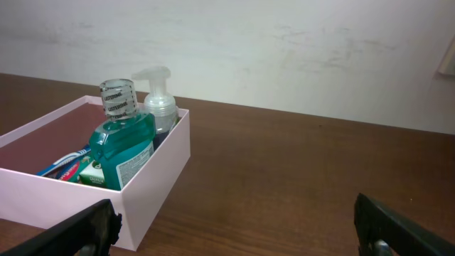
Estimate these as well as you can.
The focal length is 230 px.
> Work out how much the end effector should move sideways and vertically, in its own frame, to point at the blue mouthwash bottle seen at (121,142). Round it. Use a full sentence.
To center the blue mouthwash bottle seen at (121,142) on the tool axis, the gripper moves 11 cm to the left and 4 cm down.
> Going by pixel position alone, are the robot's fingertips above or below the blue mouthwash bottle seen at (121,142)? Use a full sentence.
In the photo, the robot's fingertips are below the blue mouthwash bottle seen at (121,142).
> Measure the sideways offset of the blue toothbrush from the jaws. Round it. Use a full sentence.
Taken left-right from the claw, the blue toothbrush is located 24 cm to the left.
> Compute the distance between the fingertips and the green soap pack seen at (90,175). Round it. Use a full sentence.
The green soap pack seen at (90,175) is located 30 cm from the end effector's fingertips.
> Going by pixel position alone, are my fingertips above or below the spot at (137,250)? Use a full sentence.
The fingertips appear above the spot at (137,250) in the photo.
